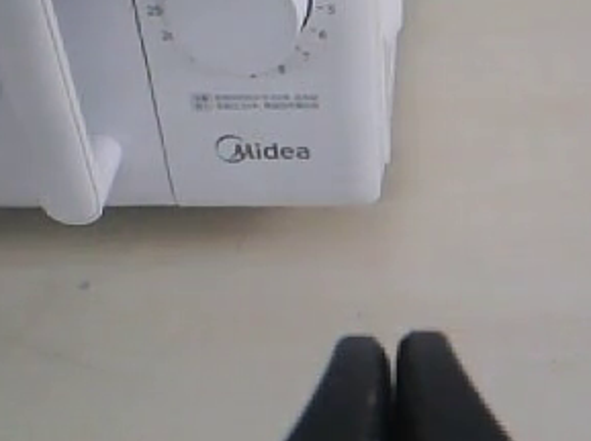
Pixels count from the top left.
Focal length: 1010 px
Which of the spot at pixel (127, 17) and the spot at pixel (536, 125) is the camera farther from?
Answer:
My answer is the spot at pixel (536, 125).
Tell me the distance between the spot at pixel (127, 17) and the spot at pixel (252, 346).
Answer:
12.3 cm or so.
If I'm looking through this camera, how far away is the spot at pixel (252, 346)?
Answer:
Looks like 36.7 cm.
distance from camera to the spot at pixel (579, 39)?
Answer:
51.0 cm.
